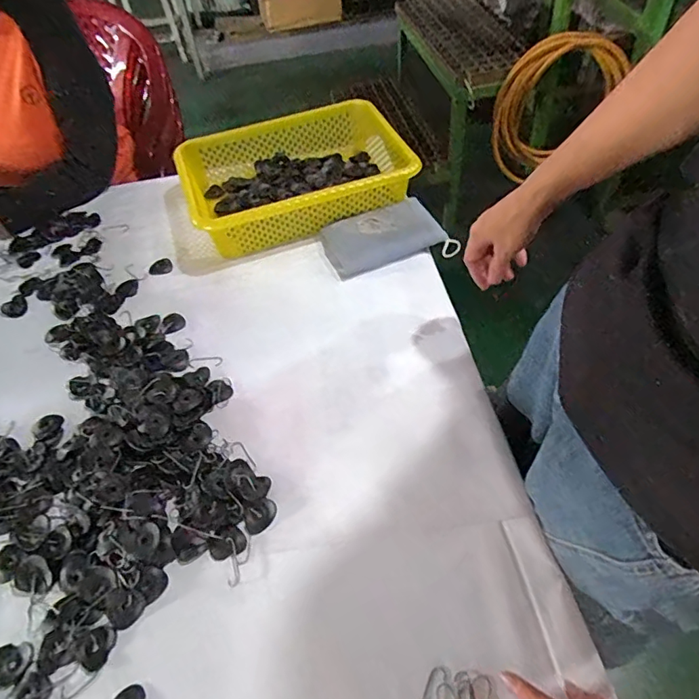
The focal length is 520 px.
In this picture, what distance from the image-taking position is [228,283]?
0.79 m

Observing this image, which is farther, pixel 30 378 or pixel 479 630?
pixel 30 378

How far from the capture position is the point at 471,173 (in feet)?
4.97

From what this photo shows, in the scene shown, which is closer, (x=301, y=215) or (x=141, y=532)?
(x=141, y=532)

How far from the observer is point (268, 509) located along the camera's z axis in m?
0.54

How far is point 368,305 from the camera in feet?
2.38

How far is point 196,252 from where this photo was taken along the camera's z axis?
32.60 inches

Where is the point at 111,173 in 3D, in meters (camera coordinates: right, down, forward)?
(-0.495, -0.365, 1.074)

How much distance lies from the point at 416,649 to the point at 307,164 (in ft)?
2.52

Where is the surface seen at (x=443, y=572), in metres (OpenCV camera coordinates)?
(0.091, 0.214, 0.495)

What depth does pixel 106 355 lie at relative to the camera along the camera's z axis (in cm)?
68.4

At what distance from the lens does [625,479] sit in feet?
1.15

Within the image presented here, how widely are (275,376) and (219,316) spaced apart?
14.7cm

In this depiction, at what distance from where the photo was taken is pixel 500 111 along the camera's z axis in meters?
1.37

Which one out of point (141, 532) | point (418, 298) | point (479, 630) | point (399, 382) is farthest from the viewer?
point (418, 298)

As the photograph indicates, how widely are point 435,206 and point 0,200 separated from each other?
3.569 ft

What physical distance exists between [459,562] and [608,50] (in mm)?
1343

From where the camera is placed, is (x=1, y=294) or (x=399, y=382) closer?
(x=399, y=382)

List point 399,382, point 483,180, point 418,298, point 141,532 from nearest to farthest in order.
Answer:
1. point 141,532
2. point 399,382
3. point 418,298
4. point 483,180

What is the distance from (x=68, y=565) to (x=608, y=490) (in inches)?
19.58

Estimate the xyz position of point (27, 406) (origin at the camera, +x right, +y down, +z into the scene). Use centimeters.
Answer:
(-40.3, 7.1, 64.6)

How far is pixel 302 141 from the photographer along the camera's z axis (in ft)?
3.07

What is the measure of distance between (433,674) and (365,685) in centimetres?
5.9
